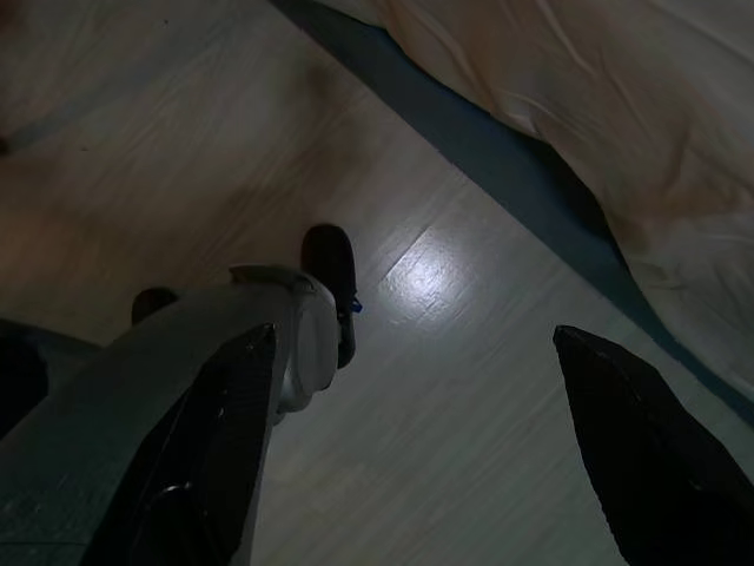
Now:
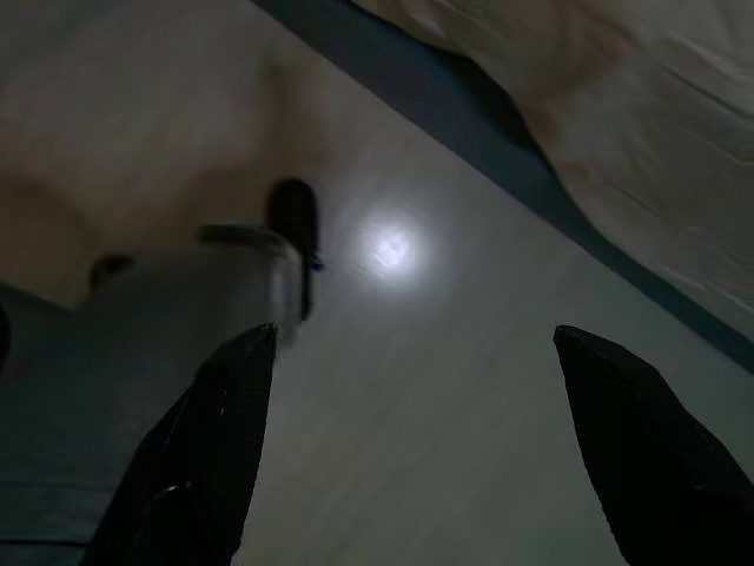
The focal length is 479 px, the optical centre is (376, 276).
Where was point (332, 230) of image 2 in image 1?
[371, 282]
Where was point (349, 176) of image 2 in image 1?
[391, 229]
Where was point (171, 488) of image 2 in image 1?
on the gripper
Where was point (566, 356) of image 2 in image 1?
on the gripper
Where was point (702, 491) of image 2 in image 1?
on the gripper
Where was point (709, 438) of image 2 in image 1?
on the gripper
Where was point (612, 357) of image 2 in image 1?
on the gripper
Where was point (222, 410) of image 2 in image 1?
on the gripper
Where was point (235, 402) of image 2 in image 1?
on the gripper
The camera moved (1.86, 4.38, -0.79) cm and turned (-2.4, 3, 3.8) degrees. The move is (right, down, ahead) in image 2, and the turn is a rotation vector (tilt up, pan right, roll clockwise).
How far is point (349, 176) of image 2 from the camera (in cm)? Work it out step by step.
Same point in image 1: (391, 229)
Lens distortion: small
With the camera's turn undone = (391, 229) rotated by (2.4, -3, -3.8) degrees = (362, 209)
Shift in y = 209 - 176 = 33 px
Pixels from centre = 209 - 276 = -67 px
Depth = (focal length * move down - pixels from centre * move ahead) / shift = (479 * 4.38 - (-67) * (-0.79)) / 33 = (2098.02 - 52.93) / 33 = 2045.09 / 33 = 62.0 cm
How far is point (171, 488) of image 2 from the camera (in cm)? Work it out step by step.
Same point in image 1: it moves with the camera, so can't triangulate
Depth by eye ~ 6.6 cm
